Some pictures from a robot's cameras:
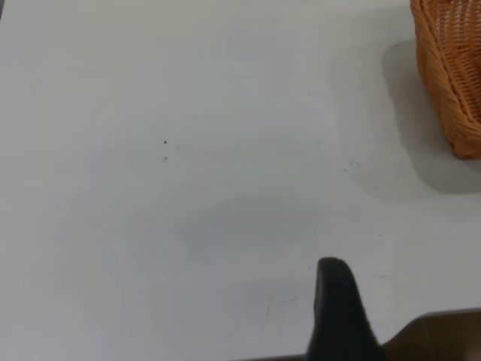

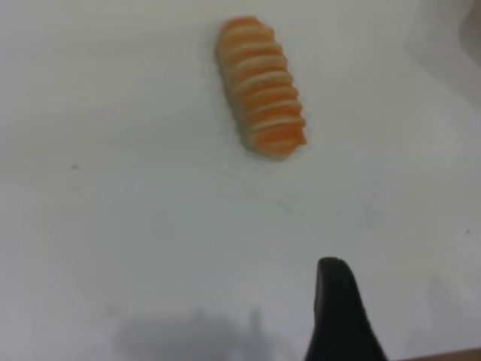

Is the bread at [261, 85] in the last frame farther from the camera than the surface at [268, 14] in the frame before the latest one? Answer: no
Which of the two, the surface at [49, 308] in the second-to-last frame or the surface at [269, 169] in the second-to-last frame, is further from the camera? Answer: the surface at [269, 169] in the second-to-last frame
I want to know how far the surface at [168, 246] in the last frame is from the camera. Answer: roughly 15.3 inches
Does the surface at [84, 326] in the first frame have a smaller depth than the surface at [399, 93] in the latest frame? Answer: yes
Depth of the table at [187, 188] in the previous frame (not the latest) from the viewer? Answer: roughly 18.0 inches
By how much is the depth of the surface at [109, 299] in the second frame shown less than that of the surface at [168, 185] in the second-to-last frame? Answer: 3.5 inches
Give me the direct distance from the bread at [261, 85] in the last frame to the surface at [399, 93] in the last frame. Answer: roughly 6.2 inches
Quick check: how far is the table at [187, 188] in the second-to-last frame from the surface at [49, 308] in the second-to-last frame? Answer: roughly 6.4 inches
